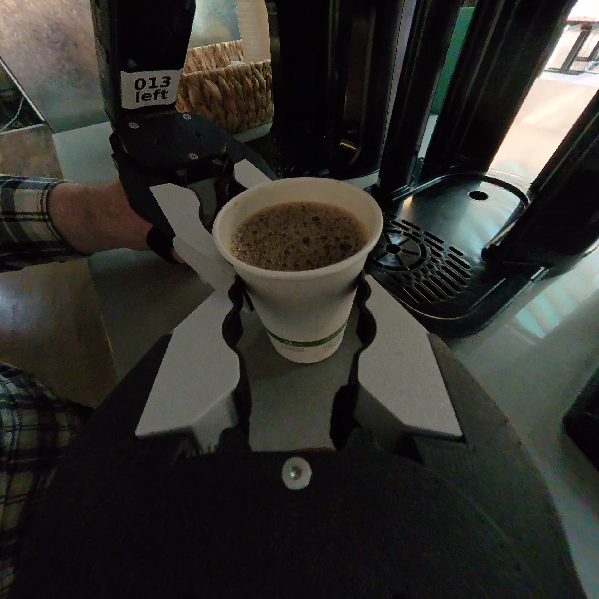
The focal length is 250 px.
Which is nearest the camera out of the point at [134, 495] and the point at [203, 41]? the point at [134, 495]
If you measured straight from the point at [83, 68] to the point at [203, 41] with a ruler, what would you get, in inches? approximately 12.0 inches
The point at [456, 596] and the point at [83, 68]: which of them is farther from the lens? the point at [83, 68]
